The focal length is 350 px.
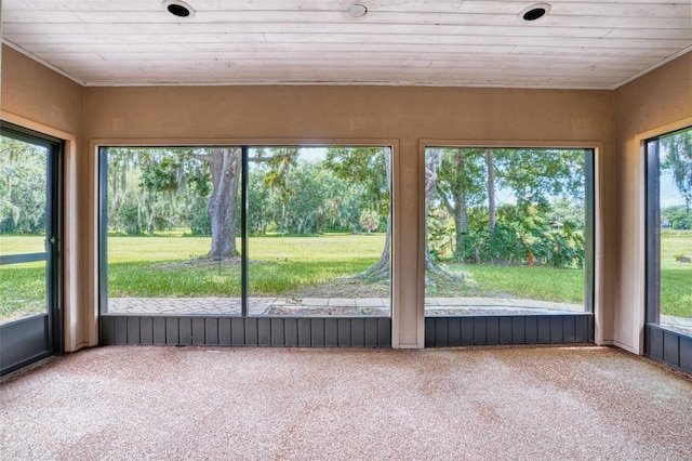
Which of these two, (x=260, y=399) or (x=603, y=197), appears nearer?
(x=260, y=399)

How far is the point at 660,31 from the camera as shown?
2.55 metres

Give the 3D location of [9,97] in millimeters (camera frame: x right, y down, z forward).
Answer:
(-2575, -1013, 2709)

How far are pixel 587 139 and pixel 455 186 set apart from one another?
135cm

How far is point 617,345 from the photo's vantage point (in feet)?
11.3

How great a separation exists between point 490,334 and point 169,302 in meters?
3.21

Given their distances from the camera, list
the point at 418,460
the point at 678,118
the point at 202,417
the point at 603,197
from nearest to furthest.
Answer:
1. the point at 418,460
2. the point at 202,417
3. the point at 678,118
4. the point at 603,197

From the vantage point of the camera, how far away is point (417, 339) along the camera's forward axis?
3.42 m

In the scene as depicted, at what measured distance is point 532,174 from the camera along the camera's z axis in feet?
11.6

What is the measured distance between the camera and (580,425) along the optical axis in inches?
86.0

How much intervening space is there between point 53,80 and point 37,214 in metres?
1.18

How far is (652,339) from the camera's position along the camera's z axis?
125 inches

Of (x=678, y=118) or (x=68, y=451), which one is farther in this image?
(x=678, y=118)

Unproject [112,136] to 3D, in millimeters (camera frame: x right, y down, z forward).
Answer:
(-2235, -897, 3398)

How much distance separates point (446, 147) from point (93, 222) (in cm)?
348

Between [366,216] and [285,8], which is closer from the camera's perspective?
[285,8]

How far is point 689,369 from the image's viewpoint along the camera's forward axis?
287 cm

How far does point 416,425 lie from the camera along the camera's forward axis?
7.17 ft

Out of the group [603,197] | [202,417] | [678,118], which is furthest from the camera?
[603,197]

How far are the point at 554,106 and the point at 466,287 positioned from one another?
76.8 inches

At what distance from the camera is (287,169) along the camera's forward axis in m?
3.49

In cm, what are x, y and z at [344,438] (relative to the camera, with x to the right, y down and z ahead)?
(-1, 122, 207)

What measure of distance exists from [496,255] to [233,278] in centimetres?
266
